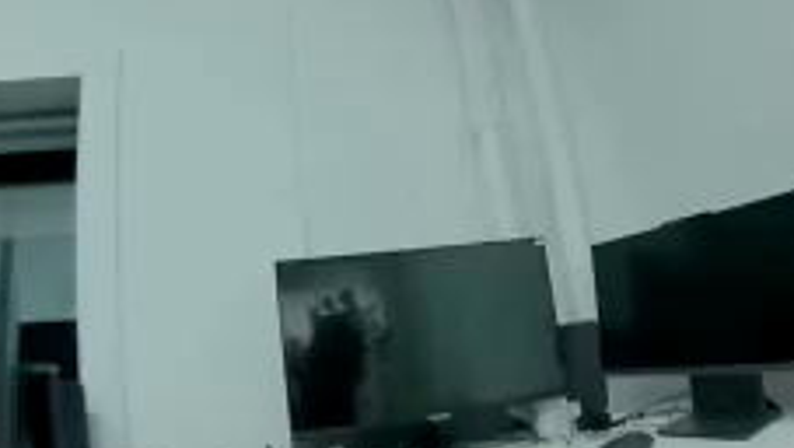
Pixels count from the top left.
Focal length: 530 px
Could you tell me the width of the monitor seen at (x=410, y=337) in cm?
Around 36.7 cm.
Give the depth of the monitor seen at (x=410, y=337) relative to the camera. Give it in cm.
Around 107.5 cm.
